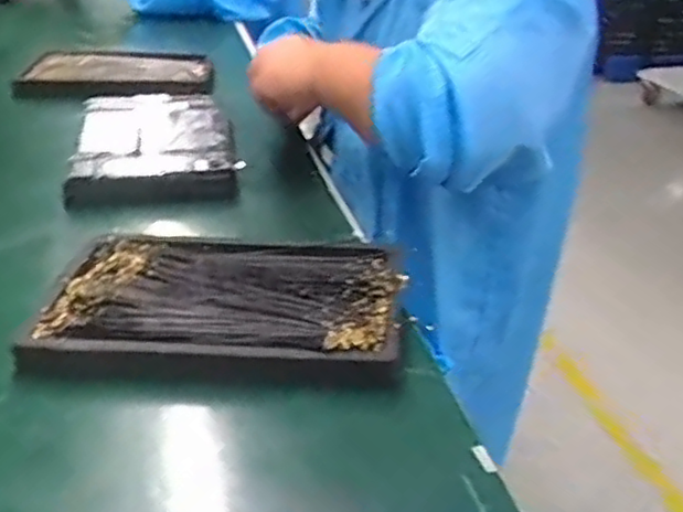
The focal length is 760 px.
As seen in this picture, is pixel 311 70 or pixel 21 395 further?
pixel 311 70

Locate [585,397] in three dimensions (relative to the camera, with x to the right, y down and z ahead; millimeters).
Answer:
(533, 310, 1653)

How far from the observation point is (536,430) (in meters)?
1.754

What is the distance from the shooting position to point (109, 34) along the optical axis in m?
1.607

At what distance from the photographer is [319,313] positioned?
52.0 cm

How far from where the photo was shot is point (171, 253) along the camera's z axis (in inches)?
23.22

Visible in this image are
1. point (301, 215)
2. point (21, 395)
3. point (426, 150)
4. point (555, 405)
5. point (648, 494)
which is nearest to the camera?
point (21, 395)

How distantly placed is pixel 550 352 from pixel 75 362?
1362mm

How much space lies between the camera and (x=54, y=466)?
0.418 meters

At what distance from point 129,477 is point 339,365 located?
0.137 metres

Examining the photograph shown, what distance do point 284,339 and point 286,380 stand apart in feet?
0.105

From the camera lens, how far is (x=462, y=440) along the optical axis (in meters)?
0.438

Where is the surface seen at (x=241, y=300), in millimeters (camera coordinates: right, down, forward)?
(-70, 31, 537)

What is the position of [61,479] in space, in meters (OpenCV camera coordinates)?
(-0.149, 0.119, 0.410)

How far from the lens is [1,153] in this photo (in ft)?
2.852

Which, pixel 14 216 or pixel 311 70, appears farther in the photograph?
pixel 14 216

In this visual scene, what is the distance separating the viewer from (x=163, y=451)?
42.4 centimetres

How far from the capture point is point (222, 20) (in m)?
1.371

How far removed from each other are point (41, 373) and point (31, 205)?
13.37 inches

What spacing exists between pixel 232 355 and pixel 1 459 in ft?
0.461

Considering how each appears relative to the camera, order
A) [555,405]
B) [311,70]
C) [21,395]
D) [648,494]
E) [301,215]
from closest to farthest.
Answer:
[21,395]
[311,70]
[301,215]
[648,494]
[555,405]

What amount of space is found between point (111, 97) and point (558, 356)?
1145 millimetres

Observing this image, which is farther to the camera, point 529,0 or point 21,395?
point 529,0
